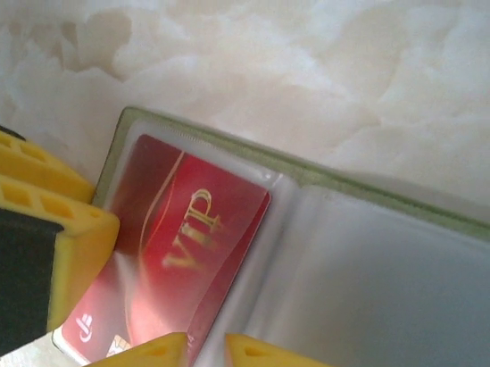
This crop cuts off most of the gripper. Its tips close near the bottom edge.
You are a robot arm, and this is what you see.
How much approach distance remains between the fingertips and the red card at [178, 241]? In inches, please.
The red card at [178, 241]: 1.5 inches.

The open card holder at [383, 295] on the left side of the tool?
no

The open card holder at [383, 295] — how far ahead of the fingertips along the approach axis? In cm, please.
0.9 centimetres or so.

